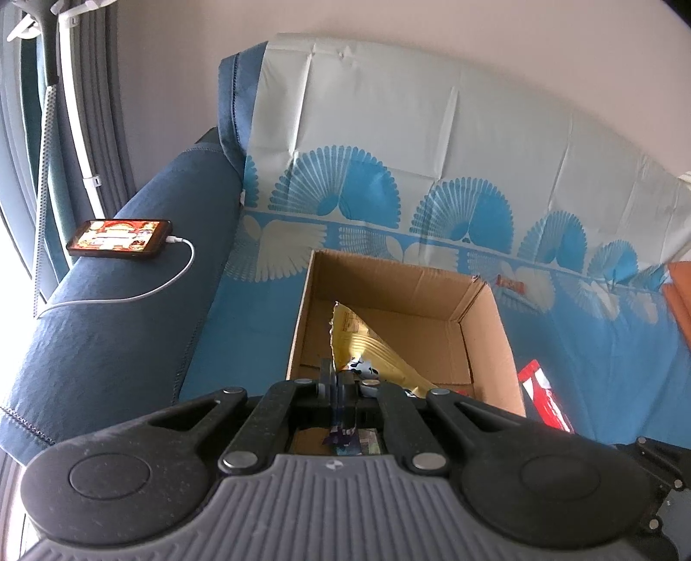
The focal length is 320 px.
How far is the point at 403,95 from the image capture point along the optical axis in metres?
0.56

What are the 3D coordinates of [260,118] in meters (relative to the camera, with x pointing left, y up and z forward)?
(0.155, 0.344, 0.573)

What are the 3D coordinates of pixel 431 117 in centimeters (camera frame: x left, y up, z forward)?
(-19.7, 35.7, 58.0)

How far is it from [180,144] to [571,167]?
1.08 metres

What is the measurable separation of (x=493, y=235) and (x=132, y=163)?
1087 millimetres

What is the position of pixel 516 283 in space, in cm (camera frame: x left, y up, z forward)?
(-42.4, 1.2, 67.8)

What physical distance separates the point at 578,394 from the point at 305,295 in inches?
22.43

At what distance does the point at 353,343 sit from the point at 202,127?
0.88m

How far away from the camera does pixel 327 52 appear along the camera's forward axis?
1.703 ft

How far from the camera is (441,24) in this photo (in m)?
0.53

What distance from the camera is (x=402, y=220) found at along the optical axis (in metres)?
0.67

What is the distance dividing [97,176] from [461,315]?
0.85 metres

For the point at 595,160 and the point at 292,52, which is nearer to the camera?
the point at 292,52

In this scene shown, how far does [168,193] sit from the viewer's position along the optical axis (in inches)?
18.68

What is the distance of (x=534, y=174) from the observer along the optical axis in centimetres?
62.9

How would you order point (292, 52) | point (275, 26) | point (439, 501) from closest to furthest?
point (439, 501)
point (292, 52)
point (275, 26)

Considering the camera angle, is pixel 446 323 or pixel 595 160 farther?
pixel 595 160

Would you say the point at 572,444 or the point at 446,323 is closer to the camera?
the point at 572,444

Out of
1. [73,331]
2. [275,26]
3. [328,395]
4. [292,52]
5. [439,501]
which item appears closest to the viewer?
[439,501]

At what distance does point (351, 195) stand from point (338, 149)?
3.98 inches

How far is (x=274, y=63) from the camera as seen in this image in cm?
52.3

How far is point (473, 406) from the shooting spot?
0.08 meters

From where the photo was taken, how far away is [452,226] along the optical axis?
0.69 m
